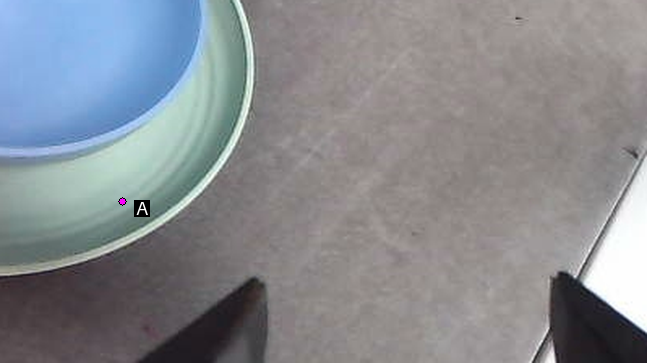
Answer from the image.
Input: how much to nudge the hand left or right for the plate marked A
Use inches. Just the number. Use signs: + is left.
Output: +4.5
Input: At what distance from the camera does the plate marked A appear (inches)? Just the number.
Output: 11.4
